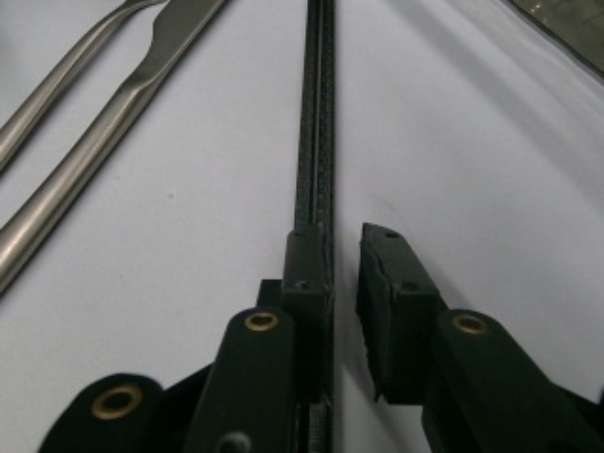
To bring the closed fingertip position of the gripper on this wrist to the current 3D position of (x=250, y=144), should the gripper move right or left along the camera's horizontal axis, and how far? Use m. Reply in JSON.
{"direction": "left", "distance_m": 0.026}

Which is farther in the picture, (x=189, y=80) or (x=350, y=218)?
(x=189, y=80)

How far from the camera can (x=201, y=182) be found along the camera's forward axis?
136mm

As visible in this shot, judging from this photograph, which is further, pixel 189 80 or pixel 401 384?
pixel 189 80

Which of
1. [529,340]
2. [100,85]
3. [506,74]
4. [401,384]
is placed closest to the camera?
[401,384]

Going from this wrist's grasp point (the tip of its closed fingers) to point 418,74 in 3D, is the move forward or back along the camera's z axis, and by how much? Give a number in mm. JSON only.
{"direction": "forward", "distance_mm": 28}

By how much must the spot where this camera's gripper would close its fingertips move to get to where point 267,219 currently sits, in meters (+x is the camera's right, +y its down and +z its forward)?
(-0.019, -0.009, 0.015)

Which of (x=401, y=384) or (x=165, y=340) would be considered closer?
(x=401, y=384)

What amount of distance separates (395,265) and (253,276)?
0.180 ft

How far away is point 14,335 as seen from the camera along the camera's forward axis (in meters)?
0.125

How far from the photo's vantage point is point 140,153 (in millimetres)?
144

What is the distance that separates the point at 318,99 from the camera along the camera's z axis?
0.140 metres

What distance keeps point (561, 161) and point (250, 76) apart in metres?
0.106

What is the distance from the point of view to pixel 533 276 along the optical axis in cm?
11.1

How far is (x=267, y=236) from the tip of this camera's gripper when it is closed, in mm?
23

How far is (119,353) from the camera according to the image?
0.118 m

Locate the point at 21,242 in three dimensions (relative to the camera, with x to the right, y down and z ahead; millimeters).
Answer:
(-91, 5, 131)

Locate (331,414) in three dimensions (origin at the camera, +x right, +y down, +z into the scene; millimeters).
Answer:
(7, 44, 96)

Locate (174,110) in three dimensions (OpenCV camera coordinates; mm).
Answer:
(-46, -42, 149)

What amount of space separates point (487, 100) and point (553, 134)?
0.074 feet

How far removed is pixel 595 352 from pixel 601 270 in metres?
0.022

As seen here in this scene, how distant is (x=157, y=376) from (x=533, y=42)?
16.0 cm

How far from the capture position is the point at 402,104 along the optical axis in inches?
5.38

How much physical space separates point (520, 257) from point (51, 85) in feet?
0.573

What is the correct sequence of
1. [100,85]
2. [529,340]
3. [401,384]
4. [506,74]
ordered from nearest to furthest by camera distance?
1. [401,384]
2. [529,340]
3. [506,74]
4. [100,85]

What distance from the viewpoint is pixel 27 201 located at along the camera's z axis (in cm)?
13.8

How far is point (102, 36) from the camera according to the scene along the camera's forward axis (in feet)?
0.547
